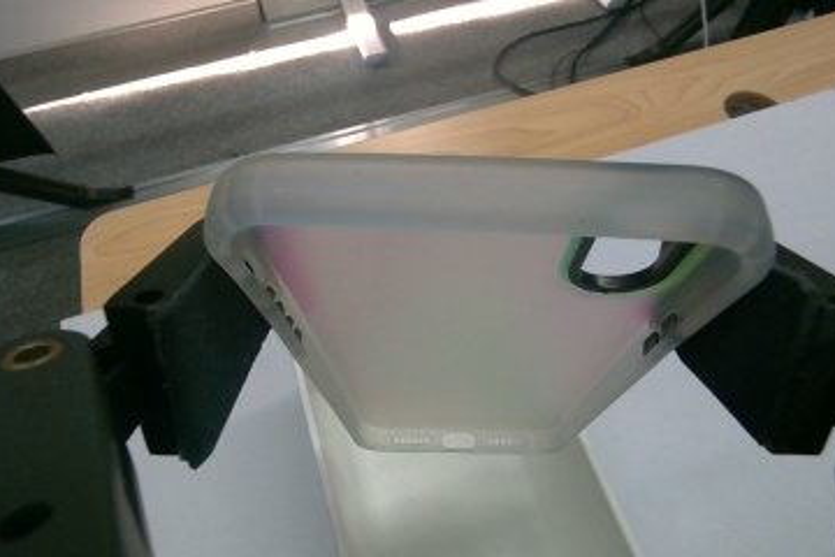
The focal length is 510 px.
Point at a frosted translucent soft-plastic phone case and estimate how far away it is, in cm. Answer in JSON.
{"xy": [469, 344], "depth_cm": 10.1}
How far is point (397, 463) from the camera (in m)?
0.266
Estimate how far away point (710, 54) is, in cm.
46.7
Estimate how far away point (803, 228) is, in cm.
34.4
